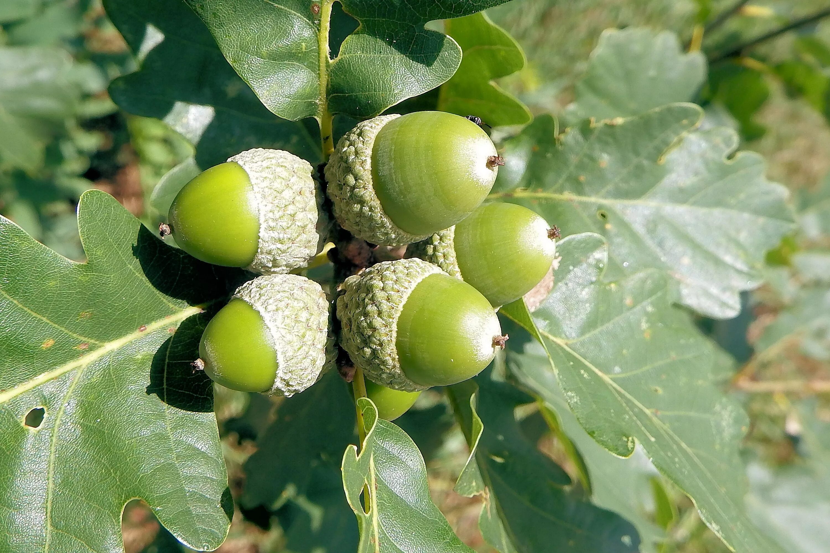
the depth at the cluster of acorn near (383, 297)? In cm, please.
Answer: 13.9 centimeters, roughly.
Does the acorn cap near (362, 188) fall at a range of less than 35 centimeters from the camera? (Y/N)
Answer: Y
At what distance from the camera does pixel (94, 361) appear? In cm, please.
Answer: Maybe 14.3 centimeters.
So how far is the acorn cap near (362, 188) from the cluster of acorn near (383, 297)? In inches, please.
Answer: Around 0.7 inches, point to point.
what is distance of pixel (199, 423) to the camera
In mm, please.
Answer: About 148 millimeters from the camera.
